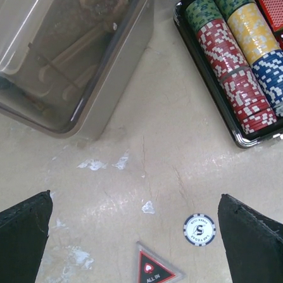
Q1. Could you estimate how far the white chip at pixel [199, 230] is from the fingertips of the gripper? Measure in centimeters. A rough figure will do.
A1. 22

